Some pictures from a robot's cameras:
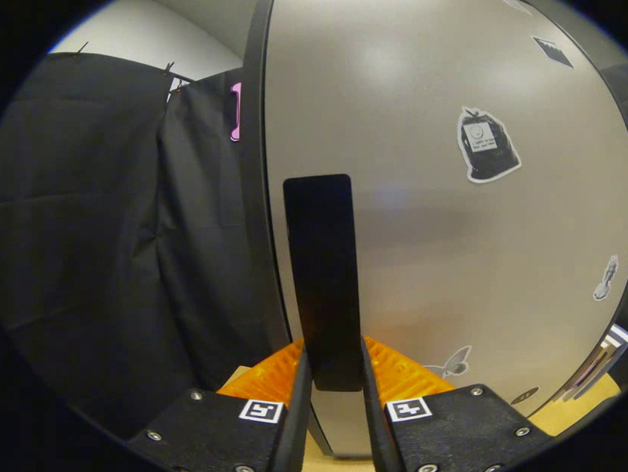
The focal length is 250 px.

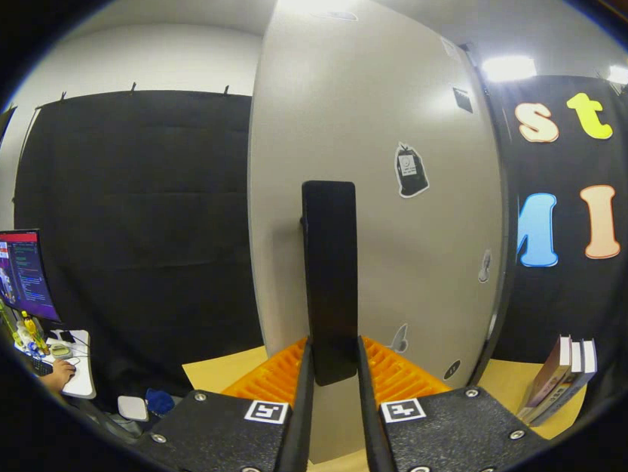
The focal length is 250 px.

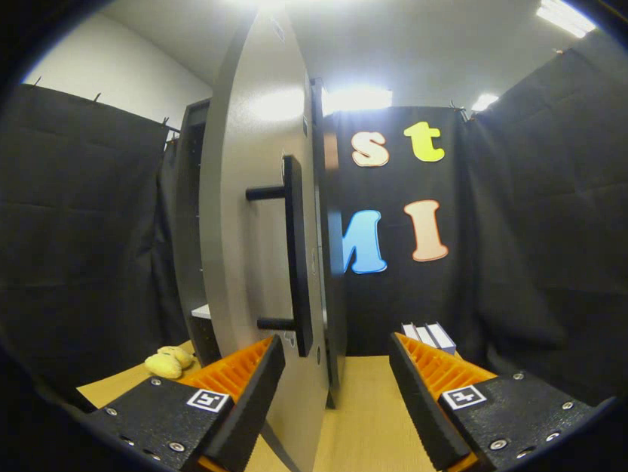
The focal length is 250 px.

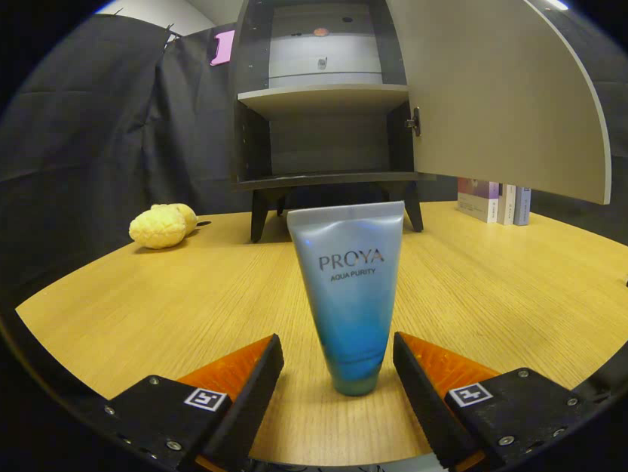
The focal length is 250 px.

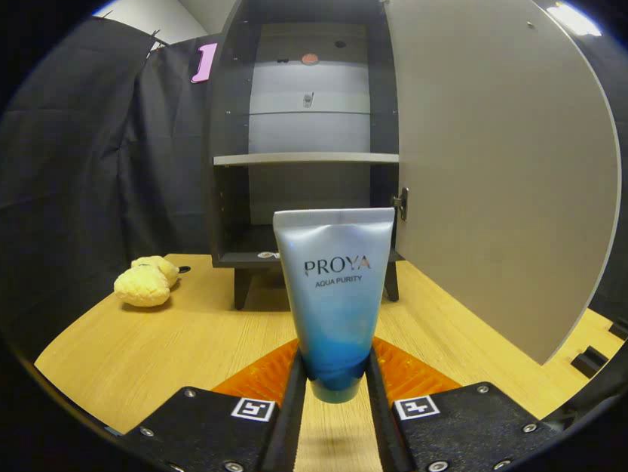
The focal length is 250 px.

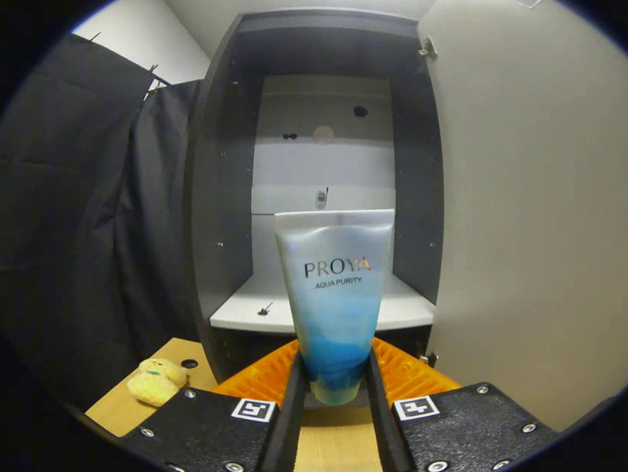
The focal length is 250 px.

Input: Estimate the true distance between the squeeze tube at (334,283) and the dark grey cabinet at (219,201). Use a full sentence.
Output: A string stretched from the squeeze tube at (334,283) to the dark grey cabinet at (219,201) would measure 33.4cm.
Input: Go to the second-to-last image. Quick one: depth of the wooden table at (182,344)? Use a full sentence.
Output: Seen from the camera, the wooden table at (182,344) lies at a depth of 33.4cm.
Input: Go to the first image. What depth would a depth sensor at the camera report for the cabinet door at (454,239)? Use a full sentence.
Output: The cabinet door at (454,239) appears at a camera distance of 14.2cm.
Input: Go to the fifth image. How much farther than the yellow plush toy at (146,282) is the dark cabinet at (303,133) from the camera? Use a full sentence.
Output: How much farther the dark cabinet at (303,133) is than the yellow plush toy at (146,282) from the camera: 20.3cm.
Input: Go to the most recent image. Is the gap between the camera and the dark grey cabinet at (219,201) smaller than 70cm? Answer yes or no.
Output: yes
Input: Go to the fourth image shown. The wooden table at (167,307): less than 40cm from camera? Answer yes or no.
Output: yes
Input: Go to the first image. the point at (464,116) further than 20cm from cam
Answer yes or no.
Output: no
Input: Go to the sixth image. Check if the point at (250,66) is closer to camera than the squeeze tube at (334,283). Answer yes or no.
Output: no
